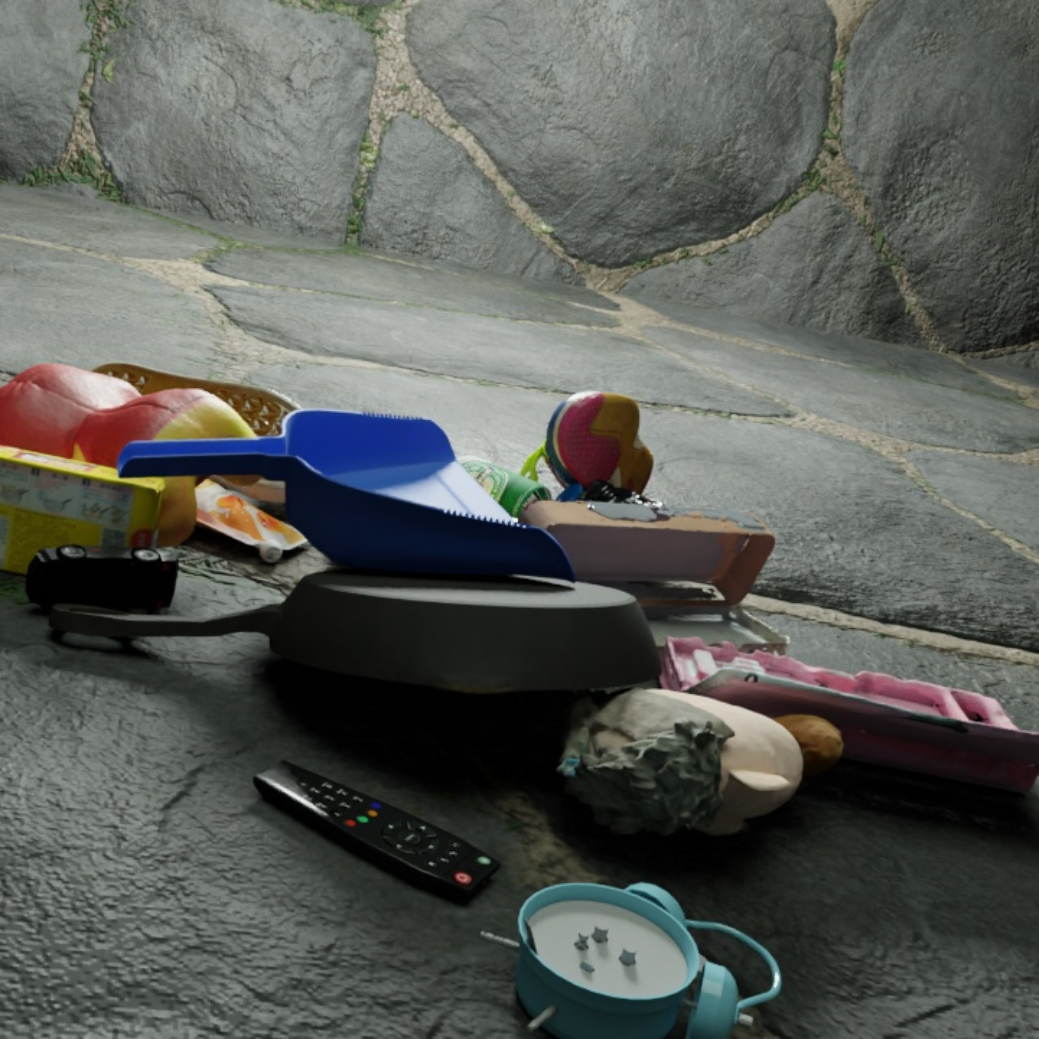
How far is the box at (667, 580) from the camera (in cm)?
95.3
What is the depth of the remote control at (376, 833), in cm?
63.2
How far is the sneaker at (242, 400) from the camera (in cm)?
106.5
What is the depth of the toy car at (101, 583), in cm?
81.1
